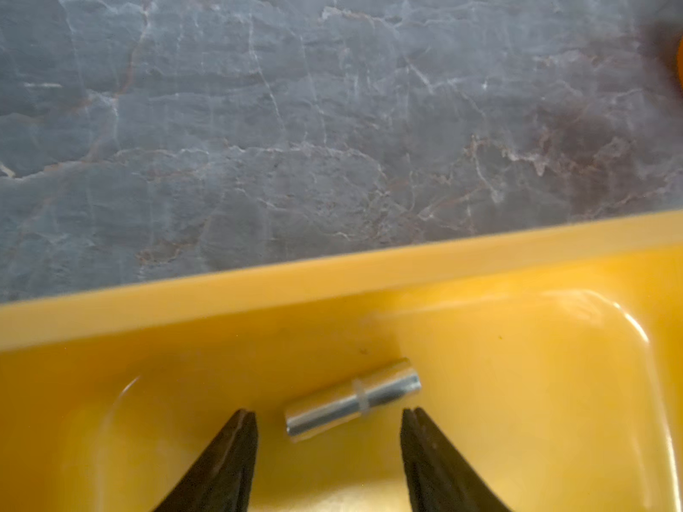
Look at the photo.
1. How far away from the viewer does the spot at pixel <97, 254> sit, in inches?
Close to 3.7 inches.
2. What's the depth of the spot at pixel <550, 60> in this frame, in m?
About 0.138 metres.
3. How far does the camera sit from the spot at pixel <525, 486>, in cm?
That's 11.1 centimetres.
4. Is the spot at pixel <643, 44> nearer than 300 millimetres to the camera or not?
yep
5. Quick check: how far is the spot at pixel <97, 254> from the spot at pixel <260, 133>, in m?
Estimated: 0.070 metres.
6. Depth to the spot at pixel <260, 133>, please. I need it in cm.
It's roughly 10.9 centimetres from the lens.
